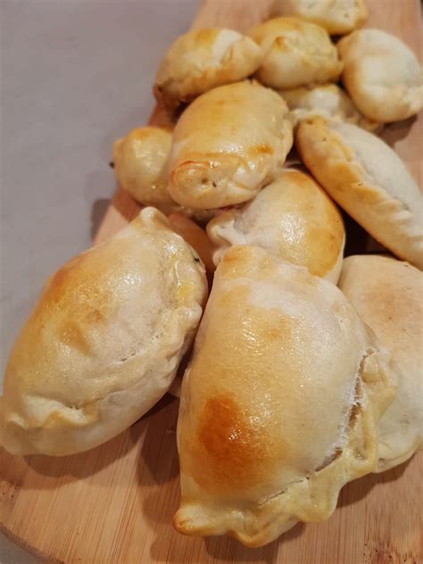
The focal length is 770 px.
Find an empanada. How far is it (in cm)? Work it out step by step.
Location: (276, 402)
Edge pixels: (249, 543), (300, 268)
Size in the image = √((300 − 249)² + (543 − 268)²) = 280 px
True size ≈ 11.0 cm
Distance from the camera = focal length × true size ÷ size in the image = 770 × 11.0 ÷ 280 = 30.2 cm
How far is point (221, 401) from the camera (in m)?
0.301
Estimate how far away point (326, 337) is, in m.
0.307
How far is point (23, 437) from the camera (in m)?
0.333
